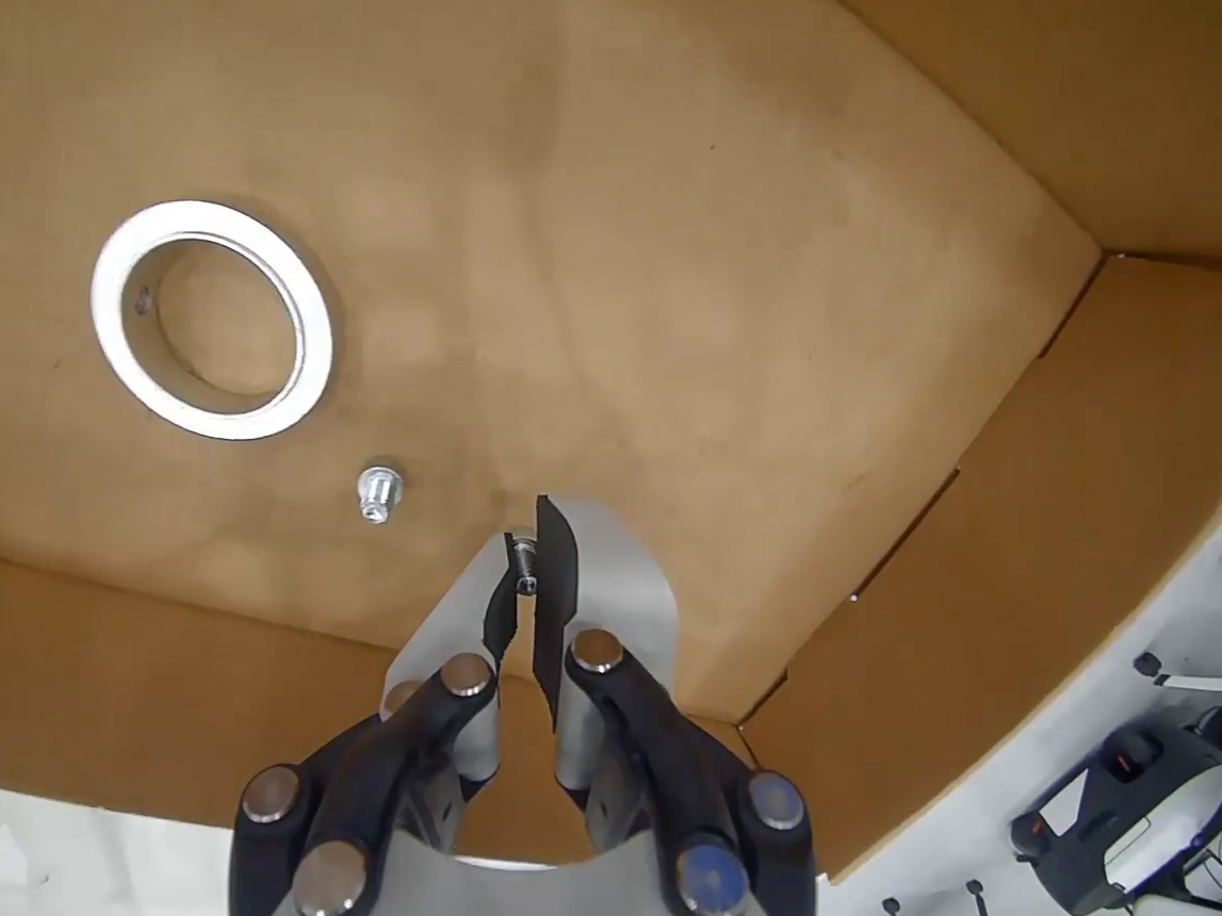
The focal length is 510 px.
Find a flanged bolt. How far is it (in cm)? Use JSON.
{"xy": [375, 491], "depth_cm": 13.9}
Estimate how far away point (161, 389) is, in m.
0.118
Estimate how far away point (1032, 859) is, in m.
1.557
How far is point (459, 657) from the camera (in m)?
0.086
